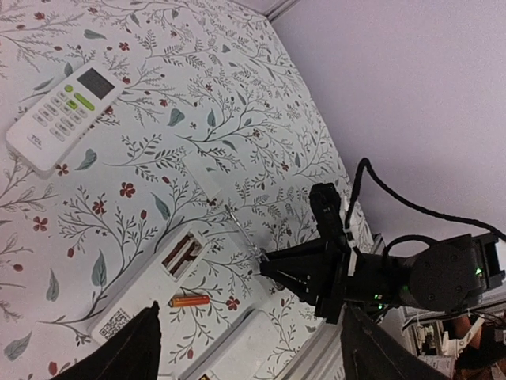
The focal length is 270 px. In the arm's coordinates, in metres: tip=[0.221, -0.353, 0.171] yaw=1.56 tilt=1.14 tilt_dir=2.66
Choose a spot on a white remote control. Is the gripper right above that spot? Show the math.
White remote control: pixel (48, 131)
Where the gripper would land: (125, 313)
Gap right in the image ~ -0.104 m
Gap up in the image ~ 0.135 m
Image right, in the arm's axes = (cos(yaw), sin(yaw)) = (cos(1.56), sin(1.56)) = (0.011, 1.000)
Image up, in the arm's axes = (-sin(yaw), cos(yaw)) = (-1.000, 0.011)
Move = gap right * image right + gap up * image up = -0.104 * (0.011, 1.000) + 0.135 * (-1.000, 0.011) = (-0.136, -0.103) m
Goal = tip + move = (0.221, -0.353) + (-0.136, -0.103) = (0.085, -0.456) m
Length of the move = sqrt((-0.136)**2 + (-0.103)**2) = 0.171 m
Lined up (within 0.02 m)? 0.171 >= 0.02, so no
